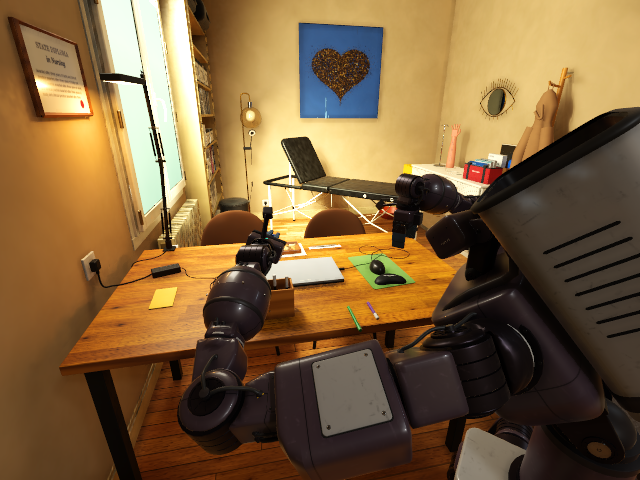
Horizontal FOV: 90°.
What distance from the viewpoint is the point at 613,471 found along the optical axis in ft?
1.83

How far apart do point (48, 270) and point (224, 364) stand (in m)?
0.79

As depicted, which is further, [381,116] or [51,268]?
[381,116]

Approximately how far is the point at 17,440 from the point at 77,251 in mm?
567

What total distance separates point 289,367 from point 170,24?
289.2cm

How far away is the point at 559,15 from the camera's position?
8.910 ft

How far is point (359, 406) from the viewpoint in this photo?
0.41 meters

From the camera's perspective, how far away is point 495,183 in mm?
695

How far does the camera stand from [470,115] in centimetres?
390.0

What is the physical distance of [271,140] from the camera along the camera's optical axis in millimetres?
4178

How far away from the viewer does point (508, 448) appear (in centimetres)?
81.7

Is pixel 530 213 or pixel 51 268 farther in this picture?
pixel 51 268

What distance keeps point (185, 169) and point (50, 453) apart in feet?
7.58

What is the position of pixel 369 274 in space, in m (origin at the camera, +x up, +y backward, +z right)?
(-0.144, -1.343, 0.206)

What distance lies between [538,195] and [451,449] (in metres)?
1.42

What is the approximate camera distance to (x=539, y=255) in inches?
17.73

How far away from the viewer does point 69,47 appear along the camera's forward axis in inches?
44.73

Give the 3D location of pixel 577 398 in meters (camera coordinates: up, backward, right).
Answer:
(-0.238, -0.484, 0.386)

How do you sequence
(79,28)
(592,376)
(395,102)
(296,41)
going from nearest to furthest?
(592,376), (79,28), (296,41), (395,102)

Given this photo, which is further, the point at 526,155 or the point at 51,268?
the point at 526,155

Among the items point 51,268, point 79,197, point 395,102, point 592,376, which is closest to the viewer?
point 592,376

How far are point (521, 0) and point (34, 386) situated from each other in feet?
14.40

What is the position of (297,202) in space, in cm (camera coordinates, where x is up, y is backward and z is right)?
(52.8, -454.3, -31.7)
